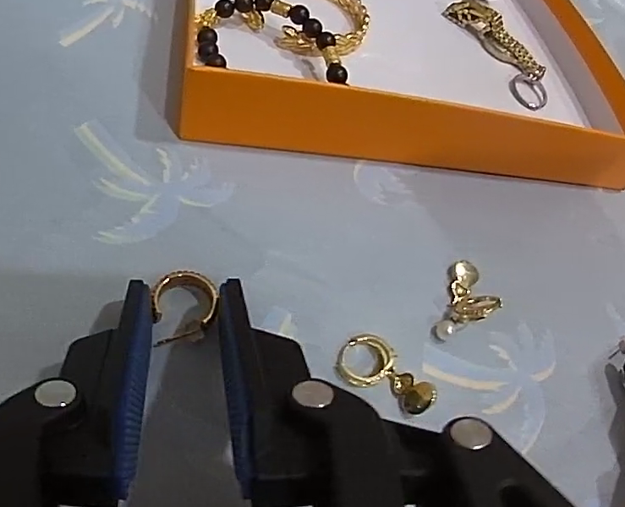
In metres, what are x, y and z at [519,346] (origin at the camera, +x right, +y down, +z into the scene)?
(0.068, 0.031, 0.158)

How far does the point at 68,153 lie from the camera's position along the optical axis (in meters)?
0.14

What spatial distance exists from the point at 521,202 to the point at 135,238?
0.14 metres

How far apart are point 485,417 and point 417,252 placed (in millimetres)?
56

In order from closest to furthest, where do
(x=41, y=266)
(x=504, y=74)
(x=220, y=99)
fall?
(x=41, y=266) < (x=220, y=99) < (x=504, y=74)

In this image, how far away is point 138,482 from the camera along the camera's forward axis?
4.20 inches

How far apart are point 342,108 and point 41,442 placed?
4.94 inches

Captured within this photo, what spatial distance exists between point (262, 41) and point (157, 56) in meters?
0.04

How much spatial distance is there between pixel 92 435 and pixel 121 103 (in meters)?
0.12

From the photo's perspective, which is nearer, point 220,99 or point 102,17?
point 220,99

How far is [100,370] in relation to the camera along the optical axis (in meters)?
0.08

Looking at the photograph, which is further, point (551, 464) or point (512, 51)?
point (512, 51)

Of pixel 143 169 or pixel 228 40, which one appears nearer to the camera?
pixel 143 169

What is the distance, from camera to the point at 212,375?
0.411 ft

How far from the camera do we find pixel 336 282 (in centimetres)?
15.0

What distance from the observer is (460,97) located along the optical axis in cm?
21.6

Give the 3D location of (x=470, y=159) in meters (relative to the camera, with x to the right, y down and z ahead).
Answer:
(0.059, -0.032, 0.183)

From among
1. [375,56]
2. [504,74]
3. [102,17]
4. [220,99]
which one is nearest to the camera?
[220,99]

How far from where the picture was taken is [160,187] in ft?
0.49

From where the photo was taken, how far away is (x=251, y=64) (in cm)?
18.8

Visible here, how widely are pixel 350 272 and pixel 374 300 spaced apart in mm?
11

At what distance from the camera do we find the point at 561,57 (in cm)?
25.5

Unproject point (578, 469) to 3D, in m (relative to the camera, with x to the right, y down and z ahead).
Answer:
(0.088, 0.071, 0.141)
